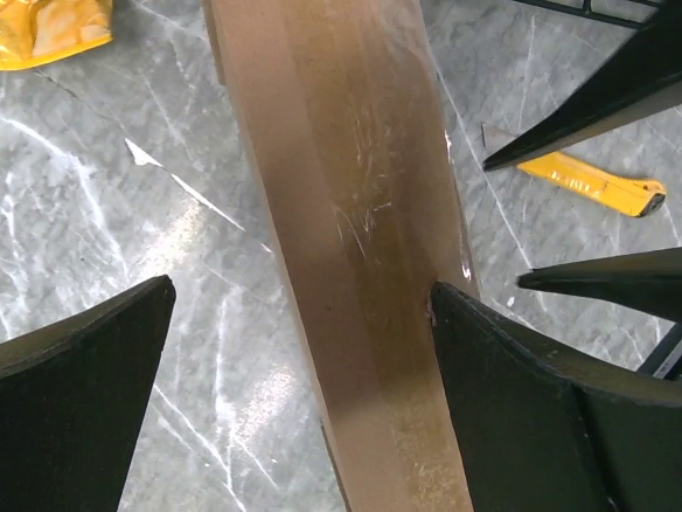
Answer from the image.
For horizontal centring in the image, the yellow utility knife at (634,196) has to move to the left.
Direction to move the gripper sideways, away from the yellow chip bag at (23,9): right.
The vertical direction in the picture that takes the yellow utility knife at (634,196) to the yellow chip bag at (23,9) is up.
